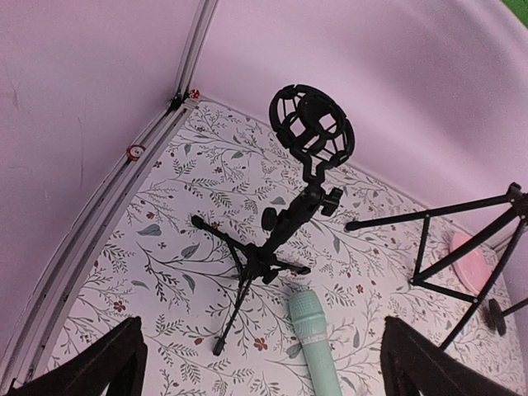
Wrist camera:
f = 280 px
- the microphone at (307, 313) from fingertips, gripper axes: right by 0.057 m, then down by 0.192 m, then forward by 0.173 m
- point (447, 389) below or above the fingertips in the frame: below
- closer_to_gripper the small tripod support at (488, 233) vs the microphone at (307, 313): the microphone
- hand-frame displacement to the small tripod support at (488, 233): right by 0.367 m, then down by 0.120 m, then forward by 0.229 m
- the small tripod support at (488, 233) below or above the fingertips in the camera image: above
